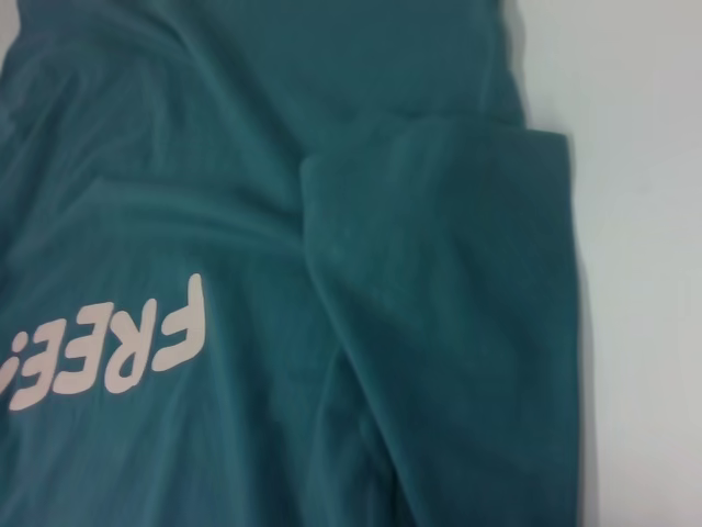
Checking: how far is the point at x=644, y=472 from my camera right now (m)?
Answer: 0.195 m
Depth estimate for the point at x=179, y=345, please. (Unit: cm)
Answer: 32.7 cm
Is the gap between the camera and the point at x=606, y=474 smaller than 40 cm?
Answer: yes
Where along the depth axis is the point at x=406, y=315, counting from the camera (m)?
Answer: 0.240 m
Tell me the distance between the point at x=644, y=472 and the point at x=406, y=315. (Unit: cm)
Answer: 9.0 cm
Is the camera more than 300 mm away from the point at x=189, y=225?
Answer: yes
